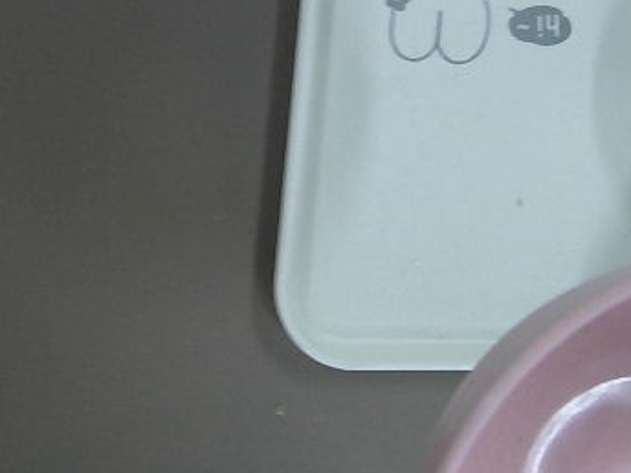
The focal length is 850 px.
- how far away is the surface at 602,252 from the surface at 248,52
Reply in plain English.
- That's roughly 16.8 centimetres.
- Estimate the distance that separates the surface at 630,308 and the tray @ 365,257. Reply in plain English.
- About 15.0 centimetres.
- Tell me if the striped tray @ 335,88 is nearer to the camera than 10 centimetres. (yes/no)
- This image doesn't seem to have a striped tray in it.
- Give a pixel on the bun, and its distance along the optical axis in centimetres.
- I can't find the bun in this picture.
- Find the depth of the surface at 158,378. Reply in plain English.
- About 31.8 centimetres.
